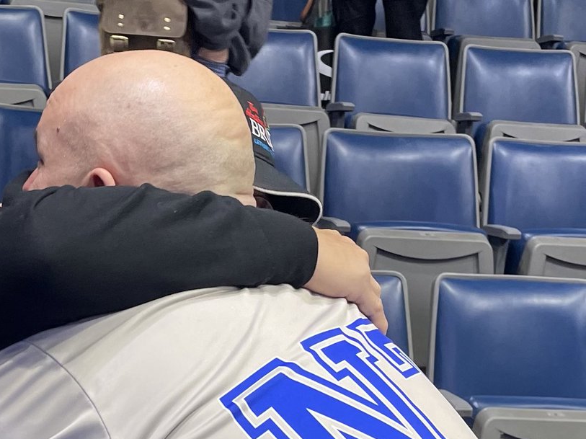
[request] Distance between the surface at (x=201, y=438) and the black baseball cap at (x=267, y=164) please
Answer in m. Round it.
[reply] 0.7m
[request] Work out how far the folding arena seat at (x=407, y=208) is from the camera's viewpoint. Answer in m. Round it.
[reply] 3.8m
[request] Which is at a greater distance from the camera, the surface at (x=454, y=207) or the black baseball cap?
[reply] the surface at (x=454, y=207)
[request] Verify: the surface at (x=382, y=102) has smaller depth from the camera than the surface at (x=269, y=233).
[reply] no
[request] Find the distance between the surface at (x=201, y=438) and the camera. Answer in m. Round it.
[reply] 1.2m
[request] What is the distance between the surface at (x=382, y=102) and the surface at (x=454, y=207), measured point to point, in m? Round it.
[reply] 0.9m
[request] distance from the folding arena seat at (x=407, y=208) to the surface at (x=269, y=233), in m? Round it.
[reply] 2.5m
